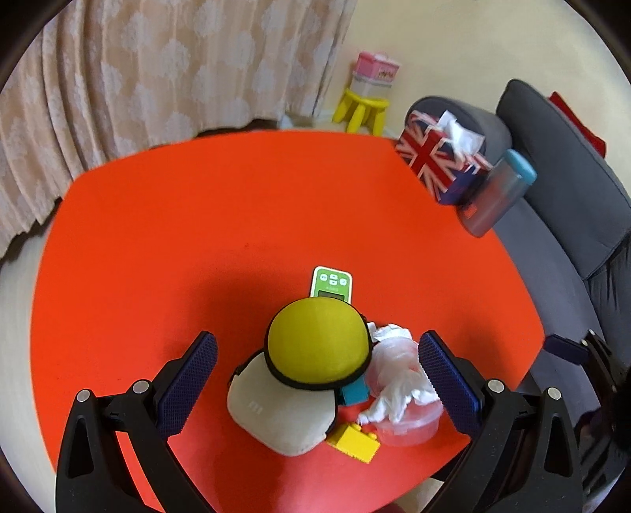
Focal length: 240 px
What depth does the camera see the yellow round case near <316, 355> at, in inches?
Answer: That's 6.0 in.
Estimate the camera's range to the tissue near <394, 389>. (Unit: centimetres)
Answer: Somewhere near 15.0 cm.
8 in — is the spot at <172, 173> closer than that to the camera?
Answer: No
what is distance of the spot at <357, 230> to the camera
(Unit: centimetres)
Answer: About 29.2 cm from the camera.
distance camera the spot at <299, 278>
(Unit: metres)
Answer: Depth: 0.240 m.
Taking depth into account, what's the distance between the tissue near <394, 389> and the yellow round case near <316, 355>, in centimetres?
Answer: 6.2 cm or so.
